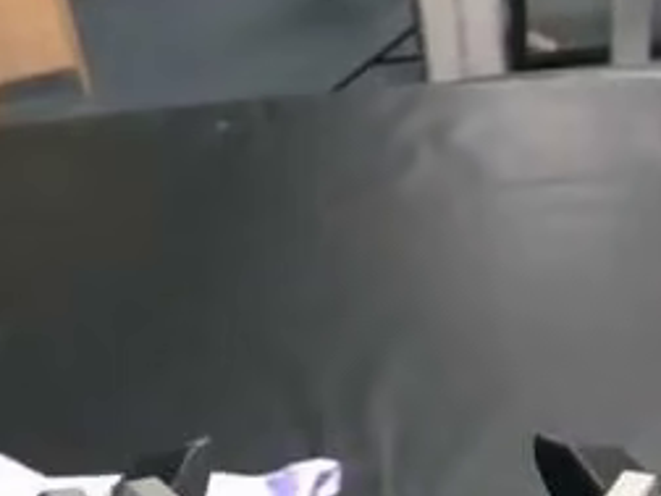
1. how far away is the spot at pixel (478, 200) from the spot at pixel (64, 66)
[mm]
roughly 2574mm
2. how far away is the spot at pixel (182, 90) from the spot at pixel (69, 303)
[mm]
roughly 2402mm
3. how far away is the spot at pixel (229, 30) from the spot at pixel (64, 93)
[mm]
roughly 663mm
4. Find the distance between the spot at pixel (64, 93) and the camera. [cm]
Looks like 286cm.
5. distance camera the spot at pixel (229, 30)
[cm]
Close to 317cm.
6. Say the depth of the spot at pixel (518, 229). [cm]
Depth: 43cm.
